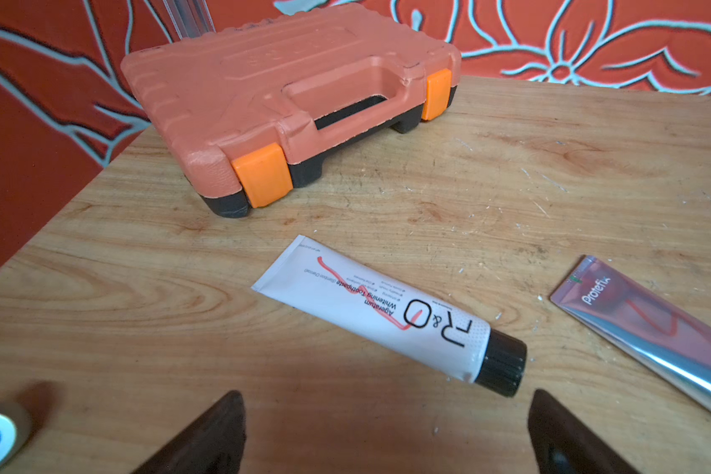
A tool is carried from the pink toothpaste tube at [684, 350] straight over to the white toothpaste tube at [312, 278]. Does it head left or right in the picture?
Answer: left
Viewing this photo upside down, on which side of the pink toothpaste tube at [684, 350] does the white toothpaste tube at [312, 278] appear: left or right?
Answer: right
